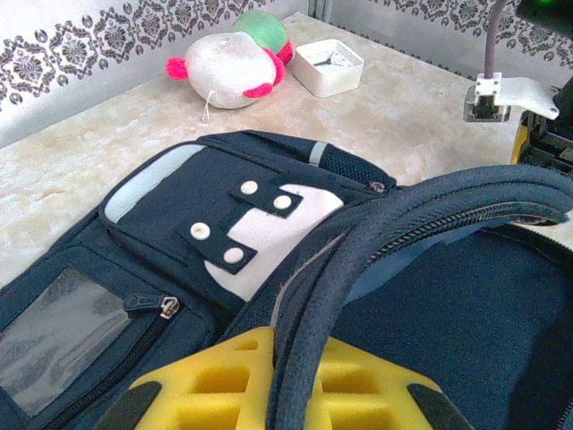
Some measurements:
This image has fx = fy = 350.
Comparing how far the spot at (510, 87) and the spot at (336, 376) are from the camera, the farther is the spot at (510, 87).
The distance from the camera to the spot at (112, 180) exceeds that to the spot at (166, 256) by 6 inches.
The straight-line distance between the spot at (29, 372) and the spot at (510, 87) is 18 inches.
In camera coordinates, the spot at (90, 323) has a depth of 9 inches.
Of the spot at (260, 189) and the spot at (29, 372), the more remote from the camera is the spot at (260, 189).
